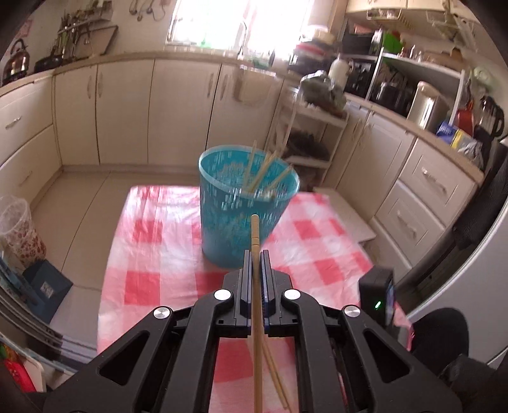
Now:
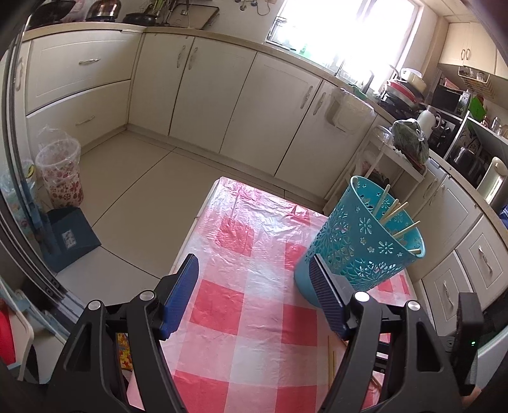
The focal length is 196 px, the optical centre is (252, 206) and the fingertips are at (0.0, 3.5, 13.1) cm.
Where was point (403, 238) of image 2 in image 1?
[279, 187]
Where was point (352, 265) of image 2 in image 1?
[230, 227]
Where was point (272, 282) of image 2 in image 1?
[182, 259]
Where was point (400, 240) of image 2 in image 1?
[274, 190]
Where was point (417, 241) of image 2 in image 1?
[294, 185]
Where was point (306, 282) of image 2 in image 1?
[209, 251]
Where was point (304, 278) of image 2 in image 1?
[207, 248]
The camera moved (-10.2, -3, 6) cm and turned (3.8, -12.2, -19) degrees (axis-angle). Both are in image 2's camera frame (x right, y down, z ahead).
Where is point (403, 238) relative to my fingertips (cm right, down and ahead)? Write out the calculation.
In image 1: (279, 187)
Lens distortion: too large to triangulate
Estimated depth ≈ 21.0 cm
Right of the camera ≈ 20.9 cm
Down from the camera ≈ 4.5 cm
Offset = (right, down, depth) − fingertips = (20.9, 4.5, 21.0) − (0.0, 3.5, 13.1) = (20.9, 1.0, 7.9) cm
Would the fingertips close on that exact spot? no
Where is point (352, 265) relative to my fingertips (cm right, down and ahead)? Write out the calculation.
In image 1: (230, 227)
Lens distortion: too large to triangulate
Estimated depth ≈ 18.2 cm
Right of the camera ≈ 10.7 cm
Down from the camera ≈ 6.3 cm
Offset = (right, down, depth) − fingertips = (10.7, 6.3, 18.2) − (0.0, 3.5, 13.1) = (10.7, 2.8, 5.1) cm
Would the fingertips close on that exact spot? no
